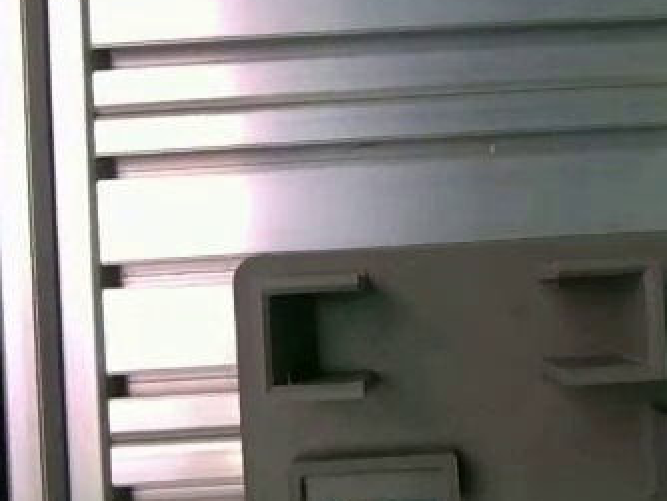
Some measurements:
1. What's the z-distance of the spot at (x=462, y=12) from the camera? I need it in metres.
0.288 metres
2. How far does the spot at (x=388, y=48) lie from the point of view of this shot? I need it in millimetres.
291 millimetres
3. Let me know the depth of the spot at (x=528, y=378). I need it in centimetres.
27.2 centimetres
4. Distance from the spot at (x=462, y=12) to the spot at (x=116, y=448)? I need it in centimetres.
20.2 centimetres
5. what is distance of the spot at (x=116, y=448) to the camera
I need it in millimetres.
294 millimetres
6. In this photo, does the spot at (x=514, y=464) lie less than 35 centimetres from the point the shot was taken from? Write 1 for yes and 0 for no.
1
